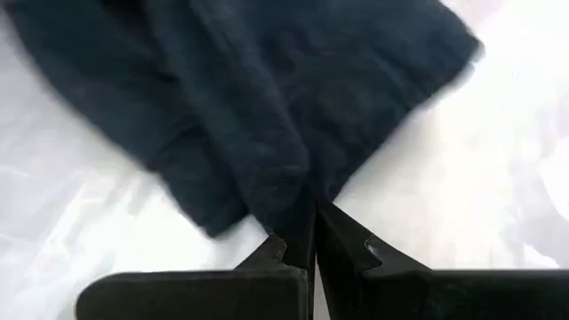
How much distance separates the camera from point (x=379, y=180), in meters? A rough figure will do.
0.12 meters
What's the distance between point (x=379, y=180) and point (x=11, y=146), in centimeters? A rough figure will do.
14 centimeters
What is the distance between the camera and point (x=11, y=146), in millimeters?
107 millimeters
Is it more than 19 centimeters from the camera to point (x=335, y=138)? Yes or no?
no
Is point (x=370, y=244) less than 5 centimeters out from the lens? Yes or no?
no
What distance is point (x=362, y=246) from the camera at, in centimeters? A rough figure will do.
7 centimeters
